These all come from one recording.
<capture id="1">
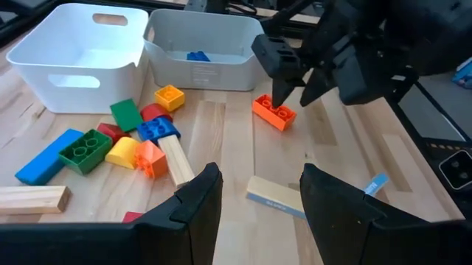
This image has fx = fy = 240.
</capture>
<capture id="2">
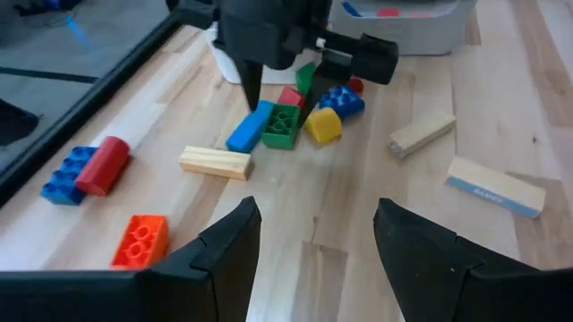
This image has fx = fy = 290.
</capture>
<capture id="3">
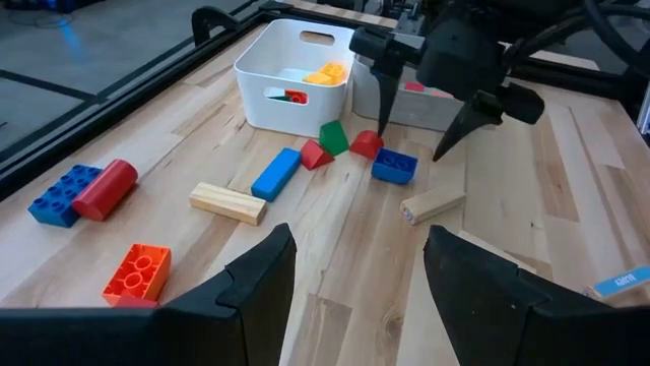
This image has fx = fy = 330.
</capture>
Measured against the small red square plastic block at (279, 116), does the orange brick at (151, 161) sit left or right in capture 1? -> Left
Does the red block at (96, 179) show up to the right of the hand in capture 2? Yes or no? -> No
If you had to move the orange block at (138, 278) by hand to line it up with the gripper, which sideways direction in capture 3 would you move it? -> Right
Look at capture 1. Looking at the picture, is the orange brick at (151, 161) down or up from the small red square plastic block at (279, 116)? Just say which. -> Down
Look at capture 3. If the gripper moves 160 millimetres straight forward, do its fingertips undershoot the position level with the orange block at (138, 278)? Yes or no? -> No
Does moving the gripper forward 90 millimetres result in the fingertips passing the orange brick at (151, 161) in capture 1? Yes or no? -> No
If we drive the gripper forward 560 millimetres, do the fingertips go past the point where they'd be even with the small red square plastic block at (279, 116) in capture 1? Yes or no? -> Yes
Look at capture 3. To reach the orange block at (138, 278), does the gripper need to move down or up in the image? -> Down
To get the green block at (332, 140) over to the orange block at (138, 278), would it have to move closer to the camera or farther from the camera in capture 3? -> Closer
